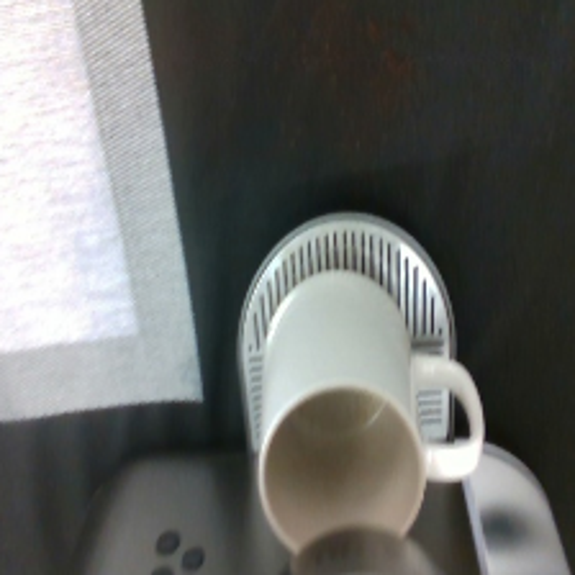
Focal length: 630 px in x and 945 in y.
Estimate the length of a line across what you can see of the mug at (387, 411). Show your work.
Actual span ≈ 13.2 cm
Opposite edges: (263, 411), (481, 411)
Apparent span = 481 − 263 = 218 px
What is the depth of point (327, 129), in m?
0.406
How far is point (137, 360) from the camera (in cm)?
47.3
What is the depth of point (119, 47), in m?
0.394
